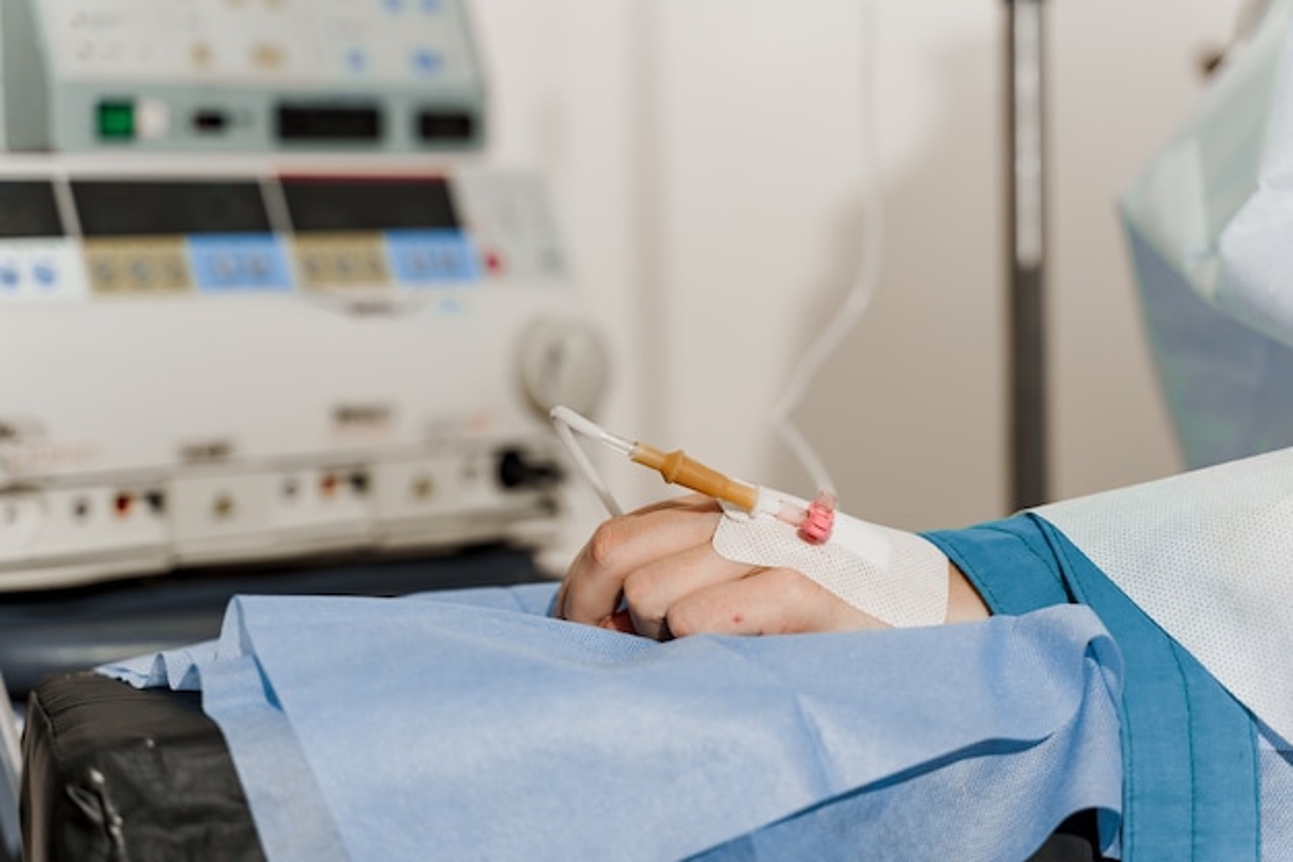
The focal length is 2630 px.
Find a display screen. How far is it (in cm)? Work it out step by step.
Pixel: (168, 207)
Edge pixels: (77, 205), (265, 211)
Size in the image = sqrt((265 - 77)^2 + (211 - 205)^2) = 188 px
True size: about 10.6 cm
Depth = focal length * true size / size in the image = 2630 * 10.6 / 188 = 148.3 cm
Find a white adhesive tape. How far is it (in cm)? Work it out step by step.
Pixel: (849, 565)
Edge pixels: (719, 528), (947, 592)
Size in the image = sqrt((947 - 719)^2 + (592 - 528)^2) = 237 px
True size: about 7.3 cm
Depth = focal length * true size / size in the image = 2630 * 7.3 / 237 = 81.0 cm
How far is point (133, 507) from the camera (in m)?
1.43
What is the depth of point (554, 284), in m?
1.61
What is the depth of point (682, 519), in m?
0.82
